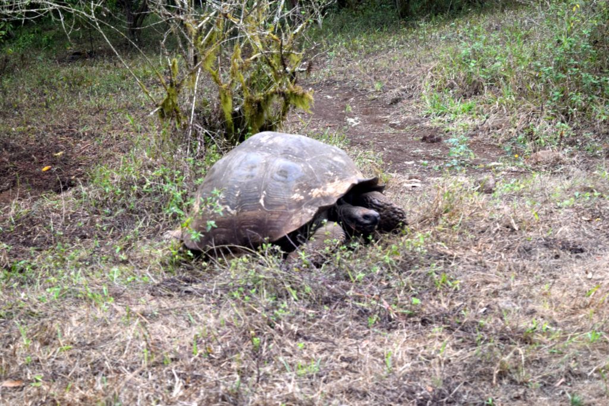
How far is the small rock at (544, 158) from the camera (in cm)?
645.3
